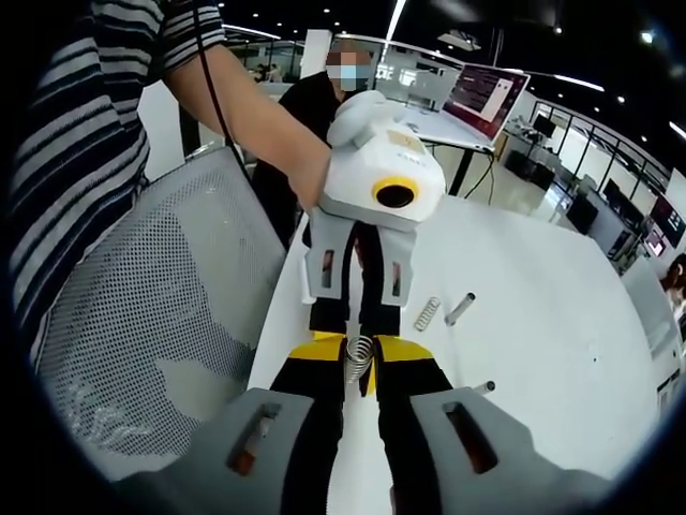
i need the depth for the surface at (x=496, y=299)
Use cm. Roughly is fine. 33
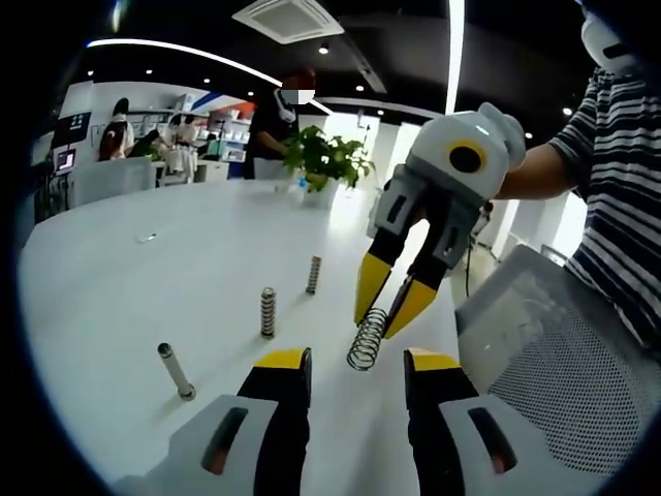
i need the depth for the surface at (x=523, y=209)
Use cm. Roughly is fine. 321
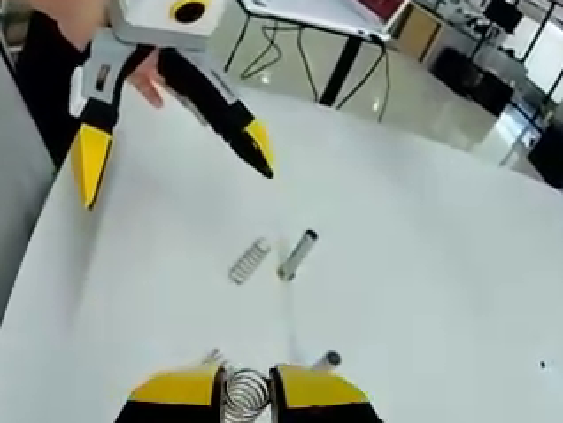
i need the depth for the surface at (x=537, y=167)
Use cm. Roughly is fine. 336
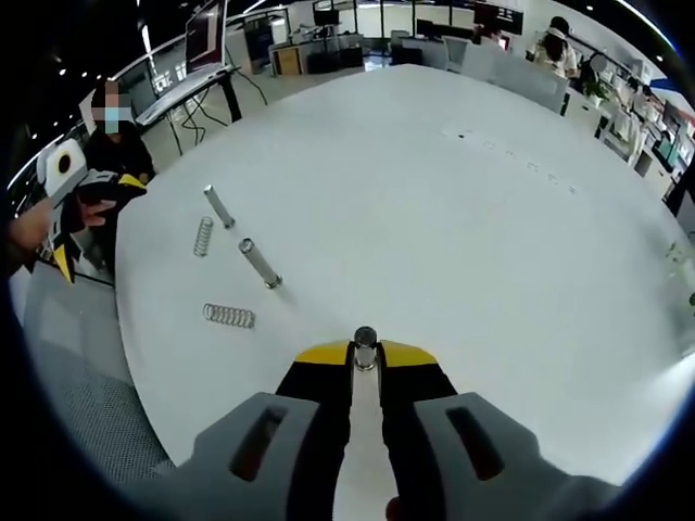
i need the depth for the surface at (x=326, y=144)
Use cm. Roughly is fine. 37
